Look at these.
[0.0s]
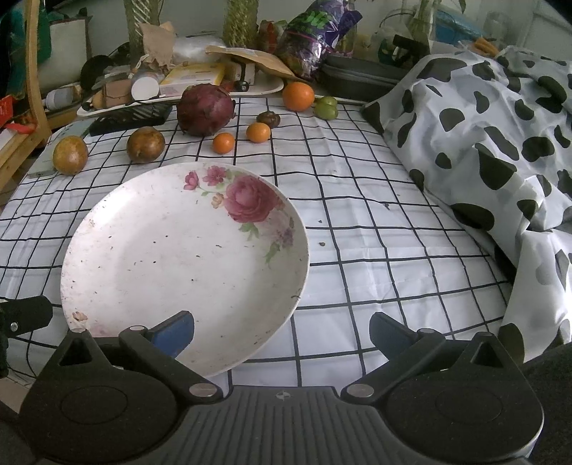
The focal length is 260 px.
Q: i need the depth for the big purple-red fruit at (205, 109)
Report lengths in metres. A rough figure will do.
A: 0.29 m
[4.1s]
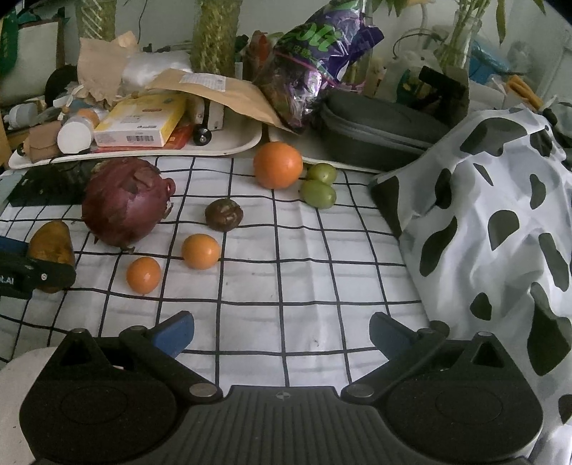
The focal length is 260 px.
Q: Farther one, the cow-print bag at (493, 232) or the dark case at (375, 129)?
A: the dark case
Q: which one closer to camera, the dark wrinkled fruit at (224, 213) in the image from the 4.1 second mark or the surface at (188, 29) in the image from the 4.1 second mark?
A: the dark wrinkled fruit at (224, 213) in the image from the 4.1 second mark
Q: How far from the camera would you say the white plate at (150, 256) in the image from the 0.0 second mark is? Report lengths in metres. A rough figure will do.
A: 0.21 m
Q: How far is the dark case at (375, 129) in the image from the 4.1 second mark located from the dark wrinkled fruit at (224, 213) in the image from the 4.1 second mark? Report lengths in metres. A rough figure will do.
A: 0.19 m
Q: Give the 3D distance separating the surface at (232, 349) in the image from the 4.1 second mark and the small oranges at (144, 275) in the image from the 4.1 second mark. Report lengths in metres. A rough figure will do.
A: 0.09 m
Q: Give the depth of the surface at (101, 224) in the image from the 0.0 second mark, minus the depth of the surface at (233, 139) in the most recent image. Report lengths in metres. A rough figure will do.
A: -0.12 m
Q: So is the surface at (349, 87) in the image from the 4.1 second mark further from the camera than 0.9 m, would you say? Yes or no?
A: no
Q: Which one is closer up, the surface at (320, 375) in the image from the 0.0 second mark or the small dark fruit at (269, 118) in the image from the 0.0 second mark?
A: the surface at (320, 375) in the image from the 0.0 second mark
